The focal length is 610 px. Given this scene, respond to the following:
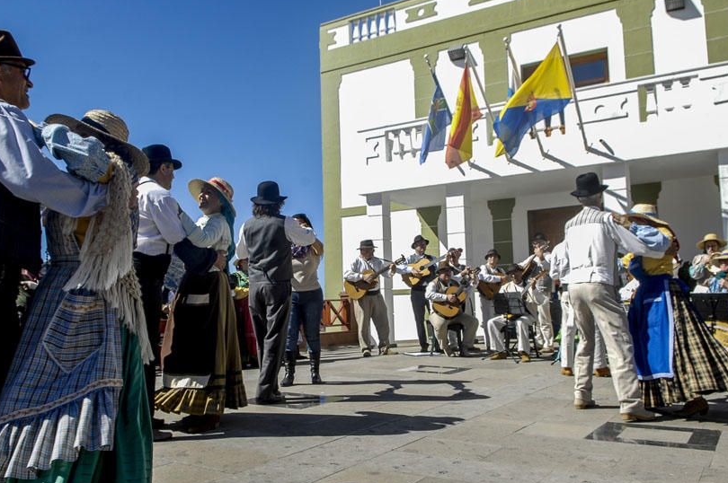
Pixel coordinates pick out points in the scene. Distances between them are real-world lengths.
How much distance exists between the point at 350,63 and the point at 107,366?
14196 millimetres

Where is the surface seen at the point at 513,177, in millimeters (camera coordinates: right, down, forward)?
(2840, -1216, 11705)

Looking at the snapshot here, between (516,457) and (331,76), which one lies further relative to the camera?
(331,76)

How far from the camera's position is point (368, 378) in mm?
7073

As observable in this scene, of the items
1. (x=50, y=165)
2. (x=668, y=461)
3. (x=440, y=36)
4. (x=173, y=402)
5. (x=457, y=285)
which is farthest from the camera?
(x=440, y=36)

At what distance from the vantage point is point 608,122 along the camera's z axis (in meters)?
10.8

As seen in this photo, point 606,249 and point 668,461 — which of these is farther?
point 606,249

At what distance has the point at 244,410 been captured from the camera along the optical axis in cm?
494

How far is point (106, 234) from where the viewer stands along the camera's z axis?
2.34 metres

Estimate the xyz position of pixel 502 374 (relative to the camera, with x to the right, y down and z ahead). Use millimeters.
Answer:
(1623, 1563, 7133)

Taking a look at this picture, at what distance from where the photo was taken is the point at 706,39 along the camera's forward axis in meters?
11.7

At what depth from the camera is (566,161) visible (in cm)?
1106

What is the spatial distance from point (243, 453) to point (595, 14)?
12.2 meters

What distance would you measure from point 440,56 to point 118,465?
1351 cm

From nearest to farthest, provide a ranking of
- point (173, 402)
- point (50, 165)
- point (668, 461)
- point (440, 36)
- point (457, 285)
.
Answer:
1. point (50, 165)
2. point (668, 461)
3. point (173, 402)
4. point (457, 285)
5. point (440, 36)

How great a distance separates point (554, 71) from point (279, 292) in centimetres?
758

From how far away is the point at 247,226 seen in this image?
218 inches

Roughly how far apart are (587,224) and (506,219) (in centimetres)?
908

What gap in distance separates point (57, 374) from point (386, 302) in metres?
10.3

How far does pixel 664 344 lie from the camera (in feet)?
14.8

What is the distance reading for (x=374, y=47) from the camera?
50.2 feet

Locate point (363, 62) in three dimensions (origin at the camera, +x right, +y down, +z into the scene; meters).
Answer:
(-0.01, -4.45, 15.35)

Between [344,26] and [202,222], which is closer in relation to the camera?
[202,222]
